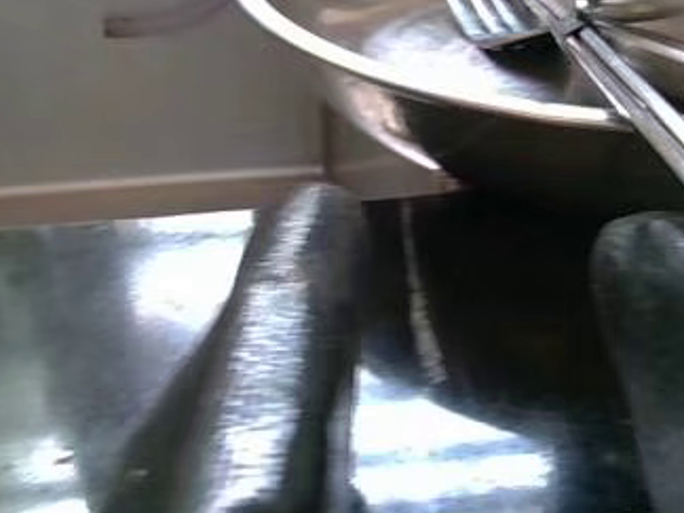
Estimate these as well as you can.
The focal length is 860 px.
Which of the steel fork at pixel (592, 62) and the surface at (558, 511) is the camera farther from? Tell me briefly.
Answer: It would be the steel fork at pixel (592, 62).
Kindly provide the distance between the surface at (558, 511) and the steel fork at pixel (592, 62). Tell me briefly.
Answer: I get 84 mm.
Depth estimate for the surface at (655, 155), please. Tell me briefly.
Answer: Roughly 129 mm.
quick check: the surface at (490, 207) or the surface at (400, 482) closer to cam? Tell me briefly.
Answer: The surface at (400, 482) sits closer.
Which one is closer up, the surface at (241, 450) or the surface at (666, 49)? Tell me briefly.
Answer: The surface at (241, 450), by the look of it.
